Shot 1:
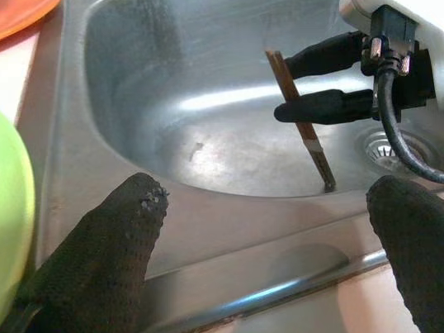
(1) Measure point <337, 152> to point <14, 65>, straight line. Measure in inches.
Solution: Straight line: 14.3 inches.
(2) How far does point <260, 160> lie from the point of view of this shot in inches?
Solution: Point <260, 160> sits about 16.7 inches away.
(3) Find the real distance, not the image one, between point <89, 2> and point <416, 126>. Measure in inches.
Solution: 17.8 inches or so.
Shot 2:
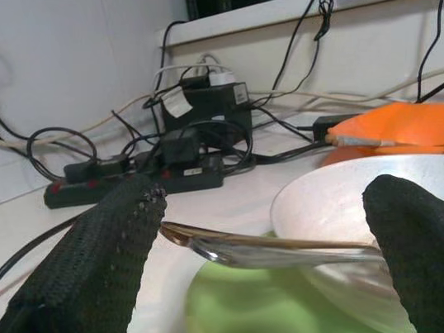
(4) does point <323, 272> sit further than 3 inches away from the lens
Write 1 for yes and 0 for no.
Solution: 1
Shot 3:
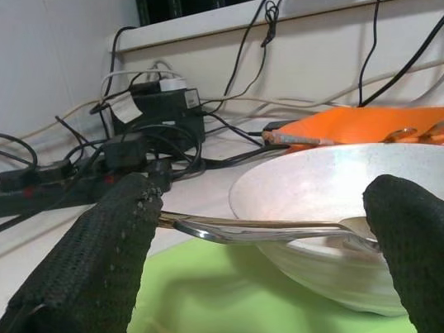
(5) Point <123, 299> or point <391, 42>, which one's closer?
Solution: Point <123, 299> is closer to the camera.
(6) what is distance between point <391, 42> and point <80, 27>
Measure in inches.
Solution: It comes to 23.3 inches.
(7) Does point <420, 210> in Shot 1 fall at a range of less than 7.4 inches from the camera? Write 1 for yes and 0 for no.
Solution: 1
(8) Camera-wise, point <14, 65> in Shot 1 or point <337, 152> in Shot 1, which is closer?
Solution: It looks like point <14, 65> in Shot 1 is nearer.
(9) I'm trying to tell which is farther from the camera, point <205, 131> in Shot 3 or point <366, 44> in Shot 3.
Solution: Looks like point <205, 131> in Shot 3.
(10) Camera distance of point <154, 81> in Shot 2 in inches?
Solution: I'd say 26.9 inches.
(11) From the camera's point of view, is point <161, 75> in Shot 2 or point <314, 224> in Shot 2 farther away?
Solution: Point <161, 75> in Shot 2 sits farther back.
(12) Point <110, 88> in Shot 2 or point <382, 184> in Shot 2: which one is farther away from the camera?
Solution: Point <110, 88> in Shot 2, I'd say.
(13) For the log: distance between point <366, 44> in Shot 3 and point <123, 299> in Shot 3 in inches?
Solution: Estimated: 22.1 inches.
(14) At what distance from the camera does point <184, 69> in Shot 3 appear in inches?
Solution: 28.3 inches or so.
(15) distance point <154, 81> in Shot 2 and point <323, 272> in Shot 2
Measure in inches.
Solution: Roughly 24.3 inches in a straight line.
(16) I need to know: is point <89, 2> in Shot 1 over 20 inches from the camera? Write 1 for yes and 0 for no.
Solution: 0
